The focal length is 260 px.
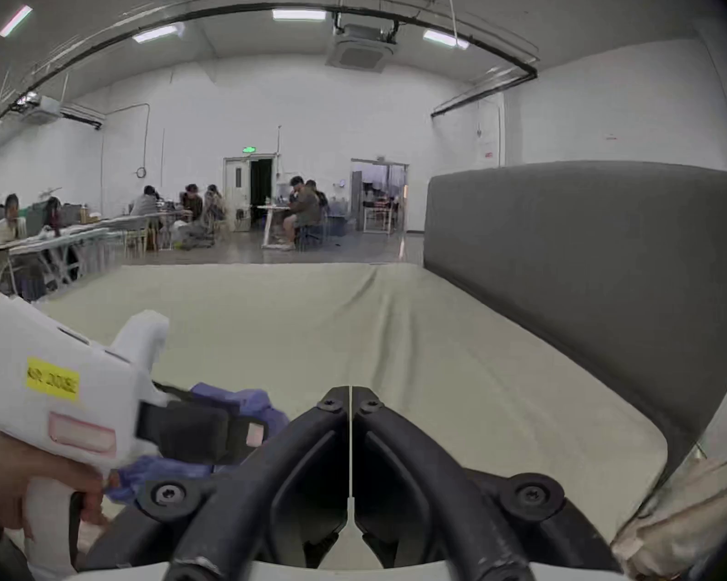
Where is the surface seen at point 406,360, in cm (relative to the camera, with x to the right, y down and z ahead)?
(9.6, 15.5, 56.3)

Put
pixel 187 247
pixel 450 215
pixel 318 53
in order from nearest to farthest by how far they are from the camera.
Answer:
pixel 450 215
pixel 187 247
pixel 318 53

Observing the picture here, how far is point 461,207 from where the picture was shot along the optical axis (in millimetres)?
1044

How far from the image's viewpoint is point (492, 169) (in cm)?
81.7

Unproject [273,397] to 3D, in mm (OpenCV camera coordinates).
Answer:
(-156, 190, 418)

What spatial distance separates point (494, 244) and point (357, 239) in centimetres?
535.3

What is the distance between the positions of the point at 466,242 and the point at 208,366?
1.009 m

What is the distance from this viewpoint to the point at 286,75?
5324 mm

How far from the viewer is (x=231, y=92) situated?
16.782 ft

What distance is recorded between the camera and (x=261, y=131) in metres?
5.748

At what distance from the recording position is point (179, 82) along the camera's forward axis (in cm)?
451.9

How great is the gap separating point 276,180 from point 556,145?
25.140 feet

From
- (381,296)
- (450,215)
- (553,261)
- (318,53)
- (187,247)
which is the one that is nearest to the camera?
(553,261)

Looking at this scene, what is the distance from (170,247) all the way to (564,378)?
18.584 feet

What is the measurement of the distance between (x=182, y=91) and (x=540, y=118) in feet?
33.641

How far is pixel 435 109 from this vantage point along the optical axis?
6445 mm

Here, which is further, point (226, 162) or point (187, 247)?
point (226, 162)

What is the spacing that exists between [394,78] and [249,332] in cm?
835.7

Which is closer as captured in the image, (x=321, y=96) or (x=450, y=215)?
(x=450, y=215)

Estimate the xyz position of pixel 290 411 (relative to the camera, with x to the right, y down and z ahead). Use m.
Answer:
(-0.118, 0.202, 0.391)

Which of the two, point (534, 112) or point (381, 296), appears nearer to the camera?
point (381, 296)

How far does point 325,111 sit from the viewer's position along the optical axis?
19.548 feet

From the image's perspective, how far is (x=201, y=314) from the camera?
690mm
